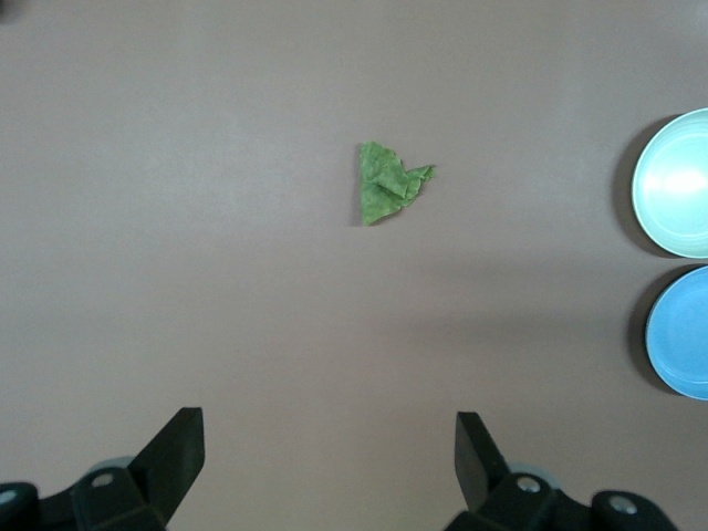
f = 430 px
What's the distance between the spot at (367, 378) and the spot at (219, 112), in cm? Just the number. 43.3
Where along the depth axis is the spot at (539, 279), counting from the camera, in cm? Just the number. 61.1
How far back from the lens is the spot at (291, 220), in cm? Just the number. 60.7
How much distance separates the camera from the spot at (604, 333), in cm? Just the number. 61.8
